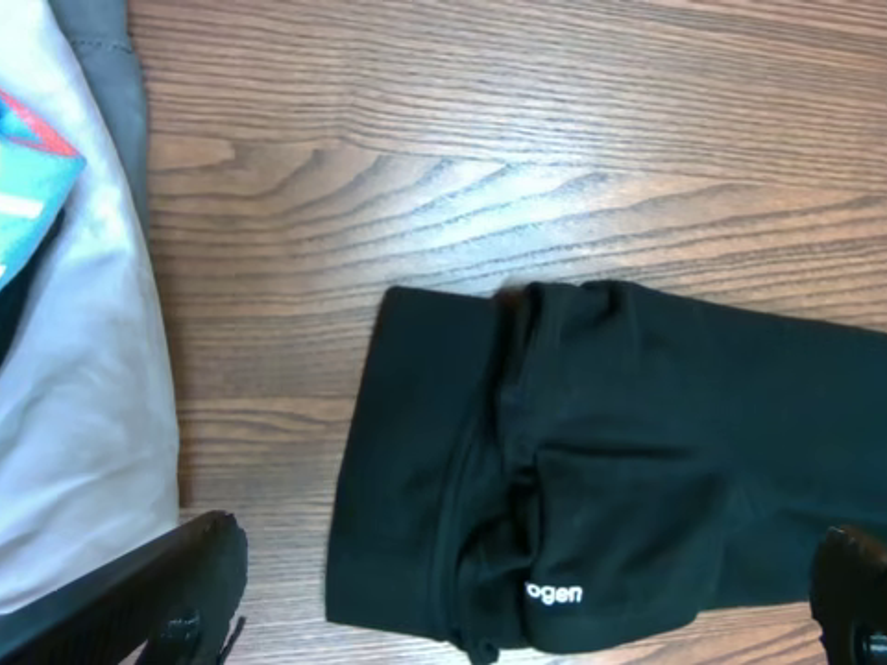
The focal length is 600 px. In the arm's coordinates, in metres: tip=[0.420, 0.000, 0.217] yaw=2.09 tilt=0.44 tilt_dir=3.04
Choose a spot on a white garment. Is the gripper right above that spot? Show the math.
White garment: pixel (60, 470)
Where the gripper would land: (416, 354)
Error right in the picture ≈ -0.138 m
Error up in the picture ≈ -0.033 m
Picture right, in the arm's axes = (cos(yaw), sin(yaw)) = (cos(2.09), sin(2.09)) = (-0.496, 0.868)
Picture up, in the arm's axes = (-sin(yaw), cos(yaw)) = (-0.868, -0.496)
Move = error right × picture right + error up × picture up = -0.138 × (-0.496, 0.868) + (-0.033) × (-0.868, -0.496) = (0.097, -0.103) m
Target = tip + move = (0.420, 0.000) + (0.097, -0.103) = (0.517, -0.103) m
Length of the move = √(0.097² + (-0.103)²) = 0.141 m
Lined up (within 0.02 m)? 0.141 ≥ 0.02, so no
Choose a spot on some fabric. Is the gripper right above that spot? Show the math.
Fabric: pixel (623, 436)
Where the gripper would land: (416, 354)
Error right in the picture ≈ 0.113 m
Error up in the picture ≈ -0.048 m
Picture right, in the arm's axes = (cos(yaw), sin(yaw)) = (cos(2.09), sin(2.09)) = (-0.496, 0.868)
Picture up, in the arm's axes = (-sin(yaw), cos(yaw)) = (-0.868, -0.496)
Move = error right × picture right + error up × picture up = 0.113 × (-0.496, 0.868) + (-0.048) × (-0.868, -0.496) = (-0.014, 0.122) m
Target = tip + move = (0.420, 0.000) + (-0.014, 0.122) = (0.406, 0.122) m
Length of the move = √((-0.014)² + 0.122²) = 0.123 m
Lined up (within 0.02 m)? 0.123 ≥ 0.02, so no
